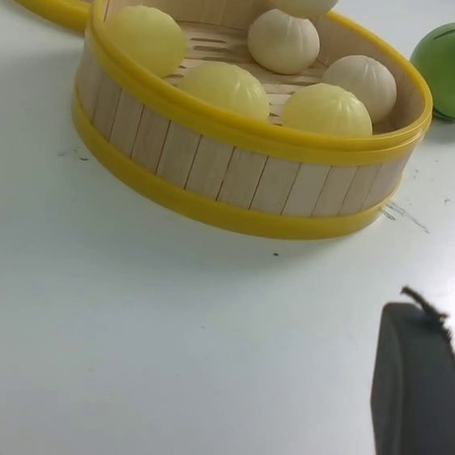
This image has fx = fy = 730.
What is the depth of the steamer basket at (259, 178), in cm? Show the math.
True span ≈ 19.8 cm
Edges: (84, 47), (402, 169)
Span in the image = √((402 - 84)² + (169 - 47)²) = 341 px
Depth = focal length · true span / span in the image = 730 · 19.8 / 341 = 42.4 cm
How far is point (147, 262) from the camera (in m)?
0.362
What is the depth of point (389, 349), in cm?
10.7
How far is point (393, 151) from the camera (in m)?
0.409
